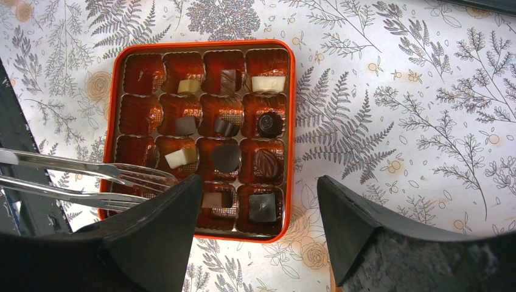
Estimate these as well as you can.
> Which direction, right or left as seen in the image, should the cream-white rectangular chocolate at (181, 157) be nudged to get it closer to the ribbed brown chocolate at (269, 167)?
Right.
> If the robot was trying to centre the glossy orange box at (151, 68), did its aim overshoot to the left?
No.
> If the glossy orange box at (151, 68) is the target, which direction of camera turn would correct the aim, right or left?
Left.
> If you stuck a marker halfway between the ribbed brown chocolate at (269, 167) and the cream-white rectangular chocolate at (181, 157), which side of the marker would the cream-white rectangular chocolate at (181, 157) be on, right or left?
Left.
